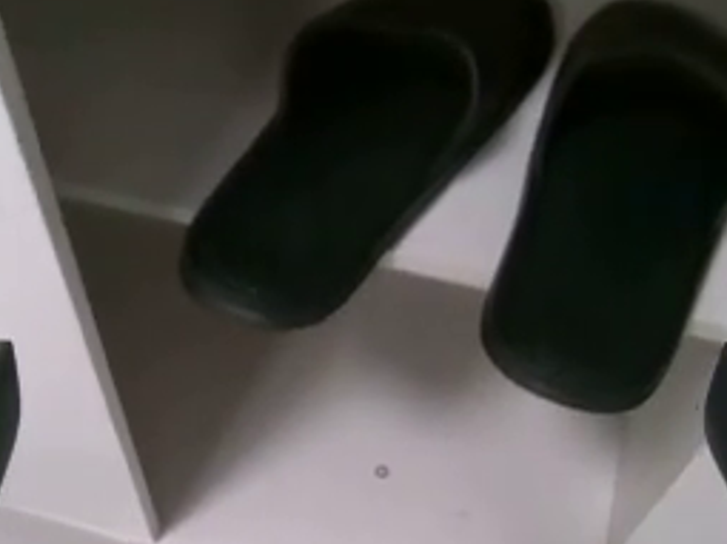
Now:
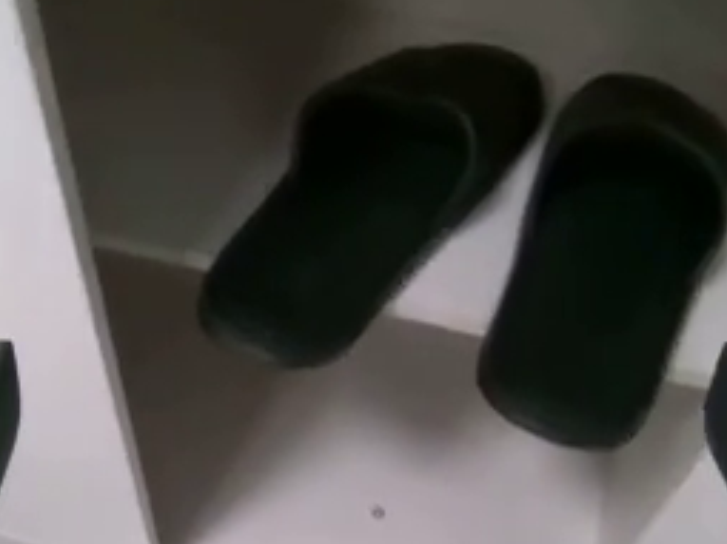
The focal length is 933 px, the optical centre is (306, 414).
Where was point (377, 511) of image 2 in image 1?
[382, 470]
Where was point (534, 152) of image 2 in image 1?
[543, 87]
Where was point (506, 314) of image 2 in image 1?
[511, 267]
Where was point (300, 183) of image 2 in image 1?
[289, 127]
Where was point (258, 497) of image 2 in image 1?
[257, 458]
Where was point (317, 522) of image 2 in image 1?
[319, 484]
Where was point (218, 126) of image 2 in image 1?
[201, 66]
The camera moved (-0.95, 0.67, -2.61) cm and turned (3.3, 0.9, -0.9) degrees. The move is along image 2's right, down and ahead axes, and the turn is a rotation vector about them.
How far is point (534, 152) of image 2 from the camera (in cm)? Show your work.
Match in image 1: (543, 87)
Lens distortion: small
With the camera's turn undone = (543, 87) rotated by (-3.3, -0.9, 0.9) degrees = (528, 151)
Parallax in x = 528 - 534 = -6 px, too small to triangulate
Depth by eye: about 47.5 cm
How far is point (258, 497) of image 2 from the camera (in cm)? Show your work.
Match in image 1: (257, 458)
Lens distortion: small
With the camera's turn undone = (257, 458) rotated by (-3.3, -0.9, 0.9) degrees = (241, 511)
Parallax in x = 241 - 258 = -17 px
Pixels from centre = 241 - 306 = -65 px
Depth = (focal length * move right - pixels from centre * move ahead) / parallax = (933 * (-0.95) - (-65) * (-2.61)) / (-17) = (-886.35 - 169.65) / (-17) = -1056 / (-17) = 62.1 cm
